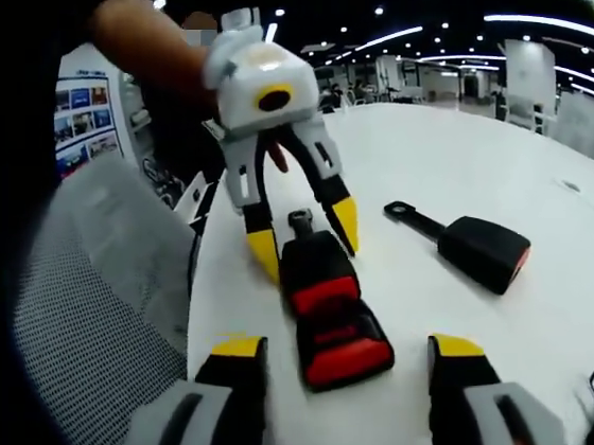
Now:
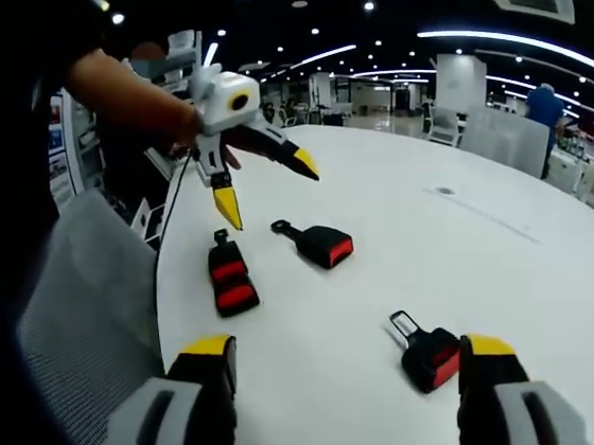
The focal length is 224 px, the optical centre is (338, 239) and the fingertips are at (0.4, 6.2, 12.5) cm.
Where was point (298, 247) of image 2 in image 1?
[440, 249]
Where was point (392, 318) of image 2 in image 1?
[592, 380]
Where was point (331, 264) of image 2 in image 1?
[507, 286]
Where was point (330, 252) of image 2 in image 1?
[513, 268]
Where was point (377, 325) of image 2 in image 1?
[568, 389]
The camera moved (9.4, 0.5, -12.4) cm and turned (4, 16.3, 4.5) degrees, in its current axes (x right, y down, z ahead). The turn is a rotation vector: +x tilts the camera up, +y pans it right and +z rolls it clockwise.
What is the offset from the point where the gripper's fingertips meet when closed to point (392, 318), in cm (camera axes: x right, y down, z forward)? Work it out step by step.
Match in image 1: (592, 380)
Lens distortion: too large to triangulate
Estimated depth: about 21.0 cm
Right of the camera: about 5.4 cm
Down from the camera: about 7.9 cm
From the fingertips = (right, down, depth) - fingertips = (5.4, 7.9, 21.0) - (0.4, 6.2, 12.5) = (5.0, 1.7, 8.5) cm
Would closing now pinch that exact spot? no
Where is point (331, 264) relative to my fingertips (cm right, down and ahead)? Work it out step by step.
Match in image 1: (507, 286)
Lens distortion: too large to triangulate
Estimated depth: about 28.0 cm
Right of the camera = (x - centre x) * depth / focal length = (331 - 338) * 28.0 / 224 = -0.9 cm
Down from the camera = (y - centre y) * depth / focal length = (264 - 239) * 28.0 / 224 = 3.1 cm
From the fingertips = (right, down, depth) - fingertips = (-0.9, 3.1, 28.0) - (0.4, 6.2, 12.5) = (-1.3, -3.1, 15.5) cm
Would closing now pinch that exact spot? no
